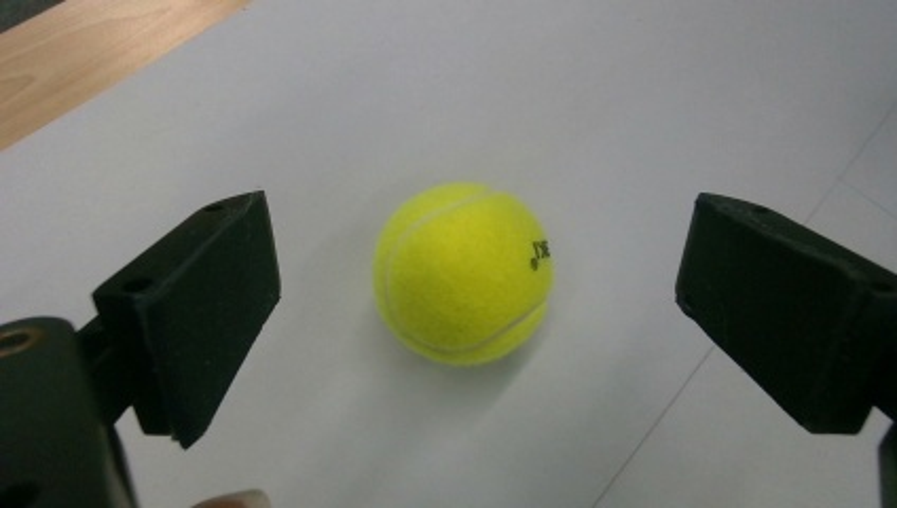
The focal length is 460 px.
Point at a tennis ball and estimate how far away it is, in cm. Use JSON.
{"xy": [462, 257], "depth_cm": 14.1}
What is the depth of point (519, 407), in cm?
18.7
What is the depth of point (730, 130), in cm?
24.6
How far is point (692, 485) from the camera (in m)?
0.180
